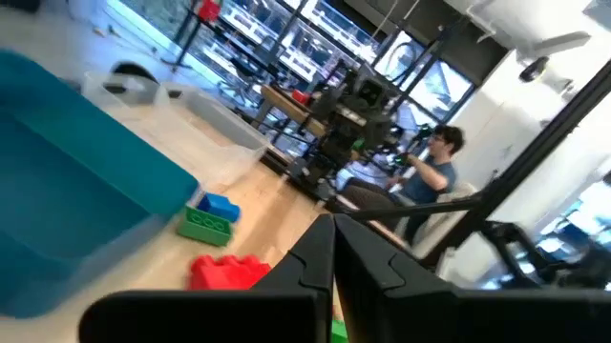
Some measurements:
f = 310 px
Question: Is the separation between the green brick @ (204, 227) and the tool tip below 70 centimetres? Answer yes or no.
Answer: Yes.

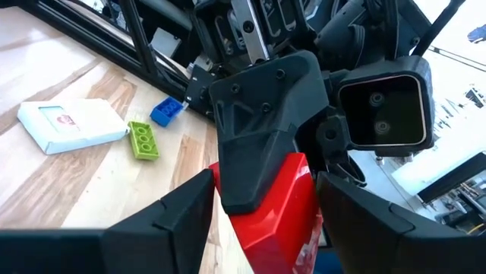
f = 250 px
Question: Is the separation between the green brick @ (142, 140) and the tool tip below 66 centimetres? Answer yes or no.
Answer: Yes.

